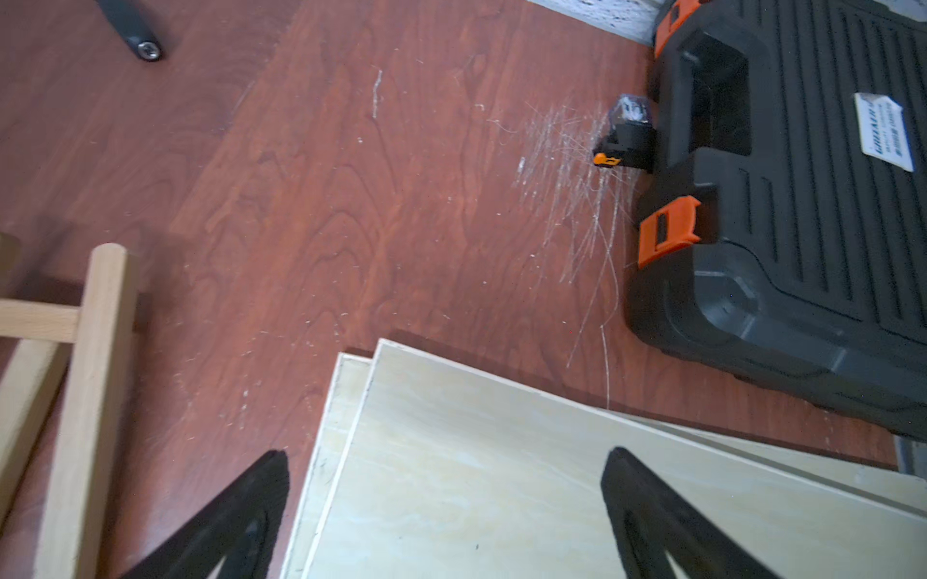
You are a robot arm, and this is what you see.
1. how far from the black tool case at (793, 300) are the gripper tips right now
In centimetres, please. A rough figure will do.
24
